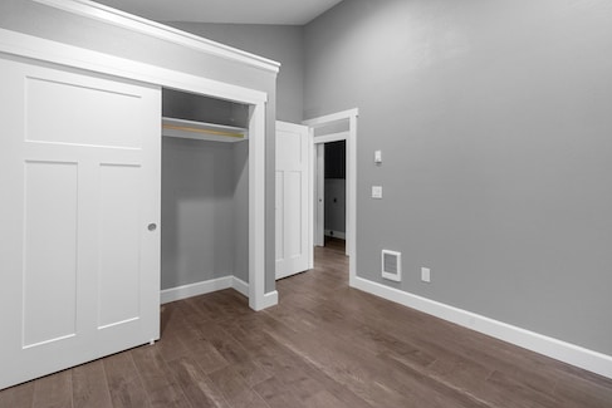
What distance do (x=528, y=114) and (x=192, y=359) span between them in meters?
3.09

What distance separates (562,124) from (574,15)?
75 centimetres

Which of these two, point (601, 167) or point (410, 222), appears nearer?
point (601, 167)

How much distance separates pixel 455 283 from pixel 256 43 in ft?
12.0

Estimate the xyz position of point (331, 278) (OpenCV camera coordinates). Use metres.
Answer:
(0.34, 0.99, 4.15)

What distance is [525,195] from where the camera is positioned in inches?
92.2

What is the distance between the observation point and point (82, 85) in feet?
6.85

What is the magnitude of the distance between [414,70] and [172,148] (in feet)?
8.52

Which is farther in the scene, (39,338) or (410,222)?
(410,222)

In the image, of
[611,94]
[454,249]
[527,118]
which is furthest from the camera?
[454,249]

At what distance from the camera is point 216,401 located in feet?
5.94

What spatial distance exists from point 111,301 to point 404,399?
208 centimetres

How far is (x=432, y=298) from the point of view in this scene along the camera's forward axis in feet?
9.75

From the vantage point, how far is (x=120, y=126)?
2.25 m

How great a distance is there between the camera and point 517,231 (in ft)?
7.88

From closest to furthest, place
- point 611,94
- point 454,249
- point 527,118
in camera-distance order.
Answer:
point 611,94, point 527,118, point 454,249

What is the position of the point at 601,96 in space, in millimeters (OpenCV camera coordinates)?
(1964, -720, 1968)

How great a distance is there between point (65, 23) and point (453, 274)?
11.6 ft

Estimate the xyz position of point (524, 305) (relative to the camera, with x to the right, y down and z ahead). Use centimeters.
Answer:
(171, 79, 237)

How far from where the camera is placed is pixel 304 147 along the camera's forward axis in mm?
4217

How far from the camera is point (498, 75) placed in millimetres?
2455

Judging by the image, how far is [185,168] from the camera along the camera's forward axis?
3316 millimetres

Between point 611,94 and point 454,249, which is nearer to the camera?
point 611,94
